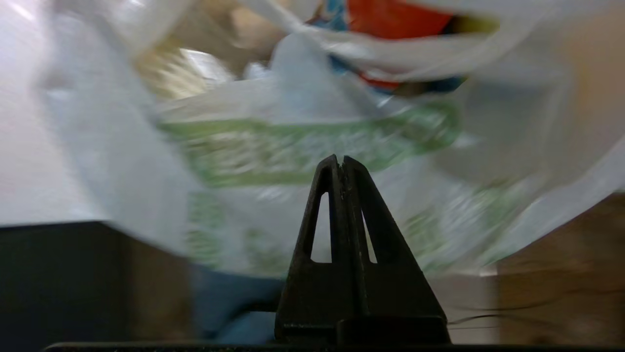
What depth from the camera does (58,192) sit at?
30.3 centimetres

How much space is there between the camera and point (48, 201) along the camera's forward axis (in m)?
0.302
